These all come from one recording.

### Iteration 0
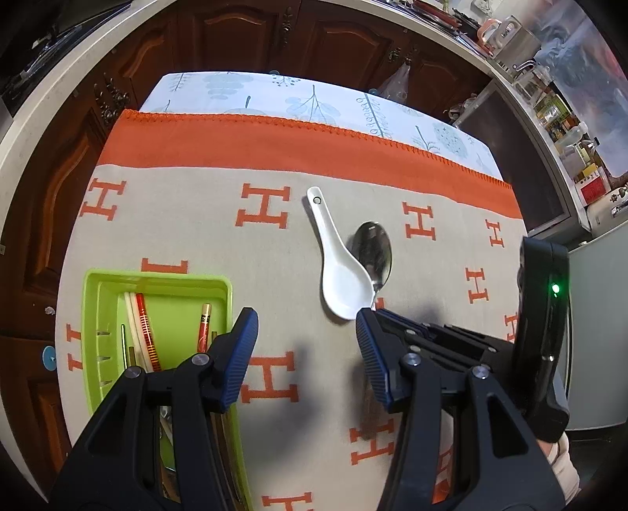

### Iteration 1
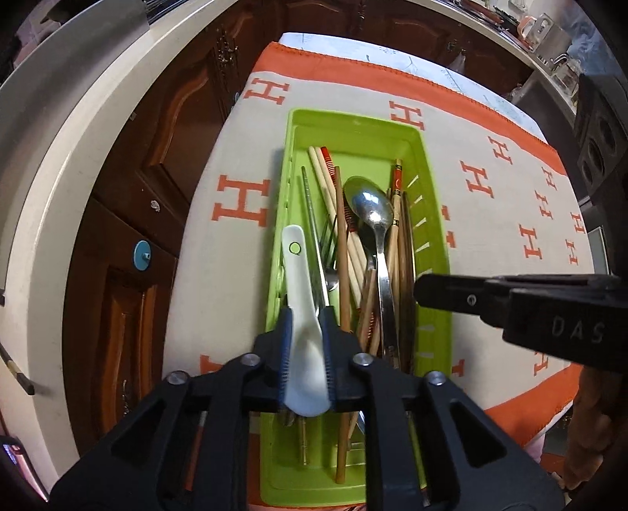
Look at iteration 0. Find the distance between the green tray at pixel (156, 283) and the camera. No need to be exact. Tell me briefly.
Approximately 14 cm.
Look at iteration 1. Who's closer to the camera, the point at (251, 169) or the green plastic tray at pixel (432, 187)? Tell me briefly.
The green plastic tray at pixel (432, 187) is closer to the camera.
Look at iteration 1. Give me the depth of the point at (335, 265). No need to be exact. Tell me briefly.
18 cm from the camera.
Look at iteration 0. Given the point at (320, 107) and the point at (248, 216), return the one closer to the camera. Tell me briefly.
The point at (248, 216) is nearer.
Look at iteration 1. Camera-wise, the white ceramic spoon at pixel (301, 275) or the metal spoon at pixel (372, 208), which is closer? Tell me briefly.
The closer one is the white ceramic spoon.
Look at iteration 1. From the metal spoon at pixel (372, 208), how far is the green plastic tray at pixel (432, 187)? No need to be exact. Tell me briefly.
Just about 5 cm.
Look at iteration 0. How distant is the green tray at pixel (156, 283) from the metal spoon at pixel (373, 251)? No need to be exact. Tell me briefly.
approx 18 cm
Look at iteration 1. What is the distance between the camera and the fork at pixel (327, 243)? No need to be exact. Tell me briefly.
Depth: 18 cm.
